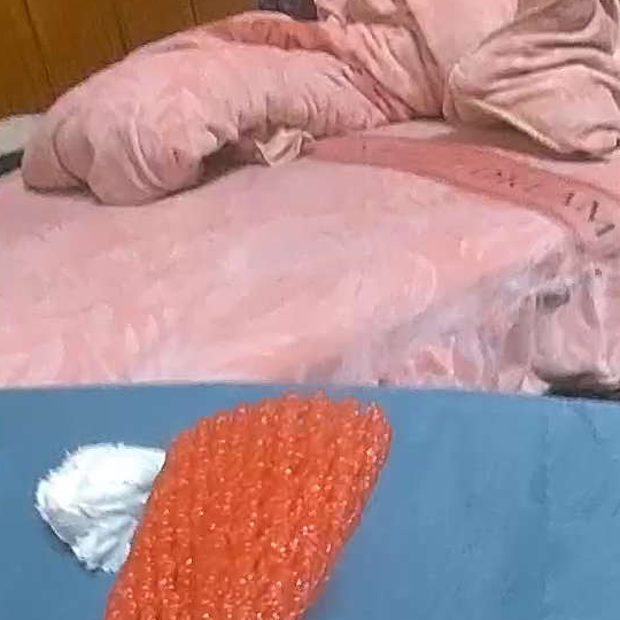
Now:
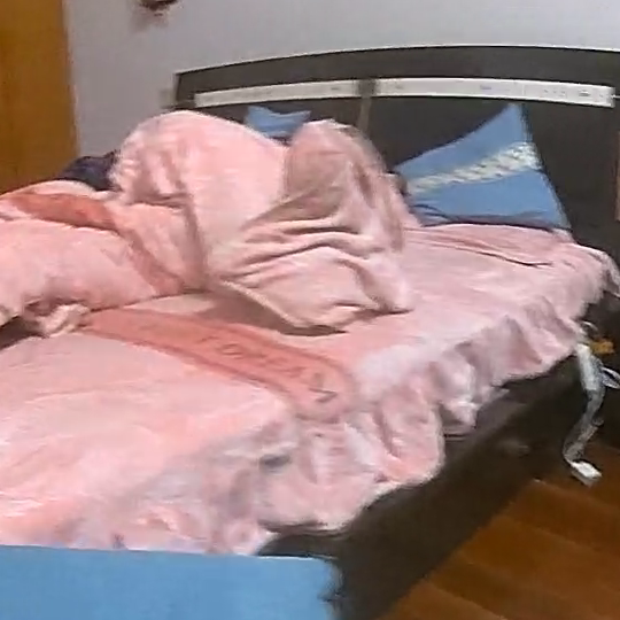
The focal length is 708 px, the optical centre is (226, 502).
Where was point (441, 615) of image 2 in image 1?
out of view
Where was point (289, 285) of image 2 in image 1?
[545, 104]
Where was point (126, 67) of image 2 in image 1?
out of view
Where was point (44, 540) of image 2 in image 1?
[298, 382]
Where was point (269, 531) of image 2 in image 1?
[543, 382]
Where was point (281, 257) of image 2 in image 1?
[532, 73]
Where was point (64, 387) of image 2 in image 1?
[300, 210]
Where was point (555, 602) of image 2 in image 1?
out of view
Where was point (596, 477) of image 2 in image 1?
out of view
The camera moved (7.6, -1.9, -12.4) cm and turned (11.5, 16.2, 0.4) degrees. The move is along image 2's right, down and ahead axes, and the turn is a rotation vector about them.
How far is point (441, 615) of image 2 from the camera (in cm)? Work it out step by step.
Same point in image 1: out of view, so can't triangulate
Depth by eye ≈ 114.5 cm
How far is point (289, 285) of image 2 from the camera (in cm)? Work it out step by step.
Same point in image 1: (545, 104)
Lens distortion: too large to triangulate
Depth by eye ≈ 101.4 cm
